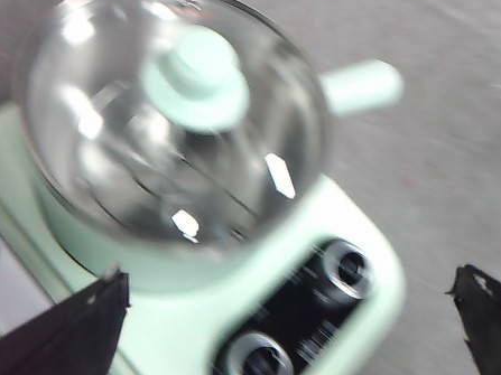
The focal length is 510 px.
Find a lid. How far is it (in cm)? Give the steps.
Position in the image: (174, 113)
Edge pixels: (16, 89), (326, 135)
Apparent span = sqrt((326 - 16)**2 + (135 - 89)**2) = 313 px
Actual span ~ 15.4 cm
Depth = focal length * actual span / apparent span = 510 * 15.4 / 313 = 25.1 cm
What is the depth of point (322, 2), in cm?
54.0
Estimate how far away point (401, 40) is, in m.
0.556
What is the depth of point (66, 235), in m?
0.266
